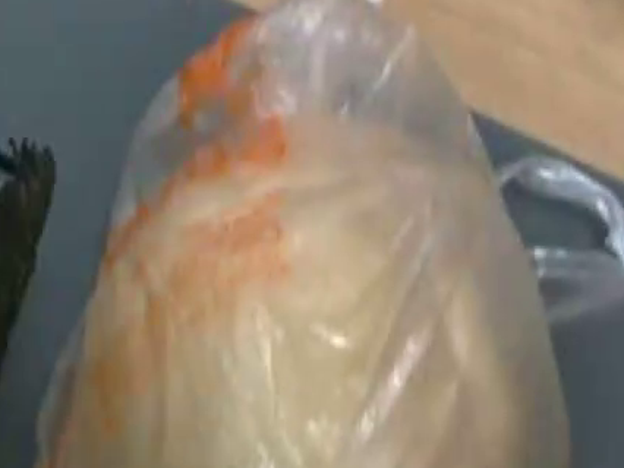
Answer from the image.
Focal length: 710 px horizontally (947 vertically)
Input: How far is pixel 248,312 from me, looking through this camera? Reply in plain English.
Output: Roughly 3.7 in from the viewpoint.
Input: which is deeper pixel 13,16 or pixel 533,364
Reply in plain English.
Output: Pixel 13,16 sits farther back.
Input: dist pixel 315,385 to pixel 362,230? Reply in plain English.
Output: About 0.6 in, straight-line.
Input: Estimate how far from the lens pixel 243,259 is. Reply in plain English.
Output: Roughly 3.8 in.
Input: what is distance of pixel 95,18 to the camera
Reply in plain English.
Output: That's 7.9 in.
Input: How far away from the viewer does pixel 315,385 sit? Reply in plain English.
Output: I'd say 3.6 in.
